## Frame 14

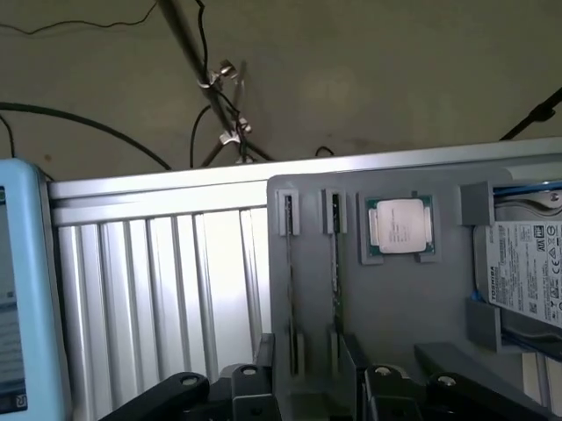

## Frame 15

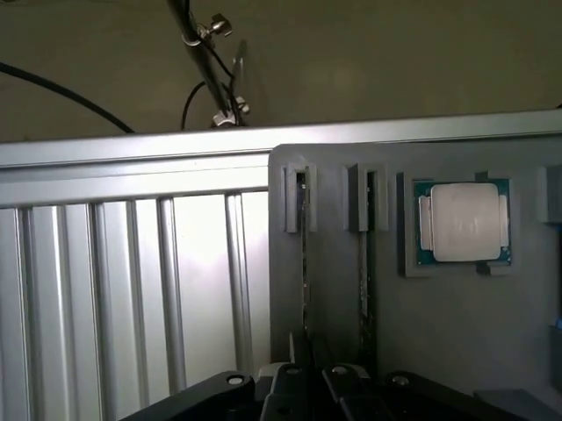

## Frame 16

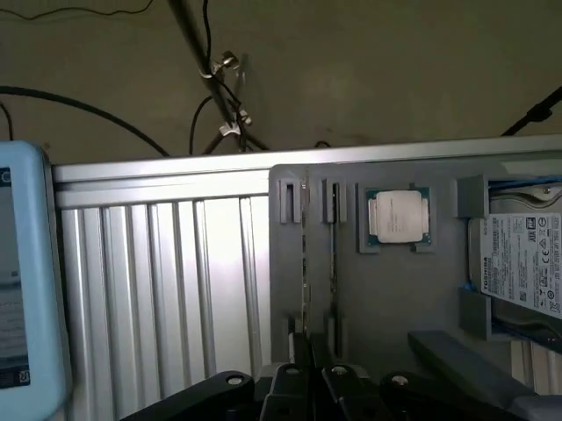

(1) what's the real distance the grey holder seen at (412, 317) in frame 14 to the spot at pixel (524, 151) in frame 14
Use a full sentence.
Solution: Taking depth into account, the grey holder seen at (412, 317) in frame 14 and the spot at pixel (524, 151) in frame 14 are 17.5 cm apart.
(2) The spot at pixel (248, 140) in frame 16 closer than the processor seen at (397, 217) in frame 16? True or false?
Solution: False.
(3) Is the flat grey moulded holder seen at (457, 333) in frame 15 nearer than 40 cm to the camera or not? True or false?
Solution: True.
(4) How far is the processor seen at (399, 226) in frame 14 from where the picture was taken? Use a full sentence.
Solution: The depth of the processor seen at (399, 226) in frame 14 is 27.1 cm.
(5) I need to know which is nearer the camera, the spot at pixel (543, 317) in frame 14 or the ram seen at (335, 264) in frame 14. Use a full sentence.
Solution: Comparing the spot at pixel (543, 317) in frame 14 and the ram seen at (335, 264) in frame 14, the smaller distance from the camera belongs to the spot at pixel (543, 317) in frame 14.
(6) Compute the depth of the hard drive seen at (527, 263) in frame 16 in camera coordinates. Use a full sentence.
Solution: In camera coordinates, the hard drive seen at (527, 263) in frame 16 has a depth of 22.1 cm.
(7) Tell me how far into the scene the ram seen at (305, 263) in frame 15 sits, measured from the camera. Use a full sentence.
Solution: From the look of it, the ram seen at (305, 263) in frame 15 is 18.6 cm from the camera.
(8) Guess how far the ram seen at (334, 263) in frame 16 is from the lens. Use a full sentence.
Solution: In camera coordinates, the ram seen at (334, 263) in frame 16 has a depth of 28.5 cm.
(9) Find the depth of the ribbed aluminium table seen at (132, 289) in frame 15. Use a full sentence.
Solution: The distance between the lens and the ribbed aluminium table seen at (132, 289) in frame 15 is 20.1 cm.
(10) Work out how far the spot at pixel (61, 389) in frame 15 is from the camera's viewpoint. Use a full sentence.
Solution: The depth at the spot at pixel (61, 389) in frame 15 is 19.7 cm.
